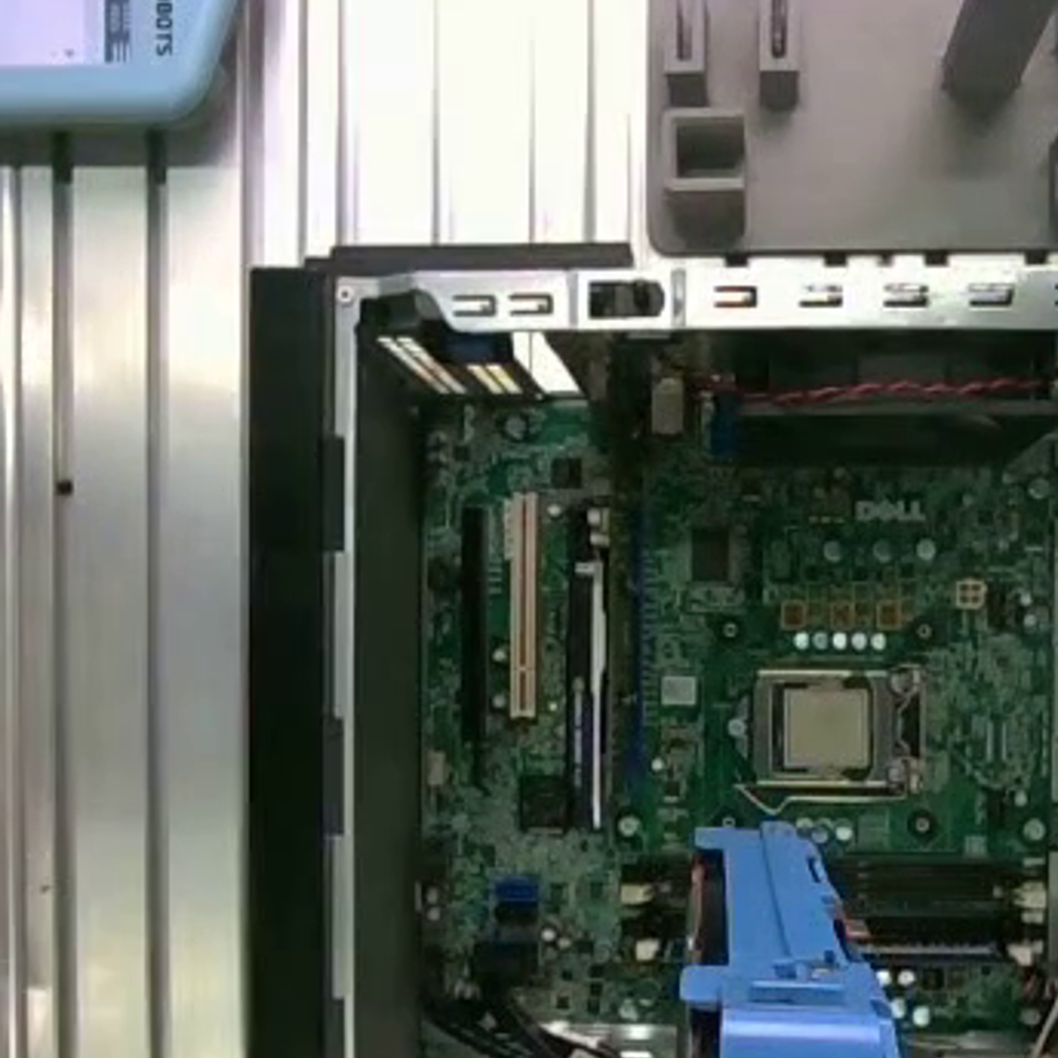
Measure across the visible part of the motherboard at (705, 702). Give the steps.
True span: about 24.4 cm
Edges: (425, 699), (1049, 707)
Span in pixels = sqrt((1049 - 425)^2 + (707 - 699)^2) = 624 px
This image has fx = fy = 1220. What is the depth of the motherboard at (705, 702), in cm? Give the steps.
Distance = focal length * true span / span in pixels = 1220 * 24.4 / 624 = 47.7 cm
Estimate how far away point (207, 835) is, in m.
0.506
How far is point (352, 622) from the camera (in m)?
0.330
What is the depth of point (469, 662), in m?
0.476
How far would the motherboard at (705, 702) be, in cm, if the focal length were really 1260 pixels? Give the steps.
Distance = focal length * true span / span in pixels = 1260 * 24.4 / 624 = 49.3 cm
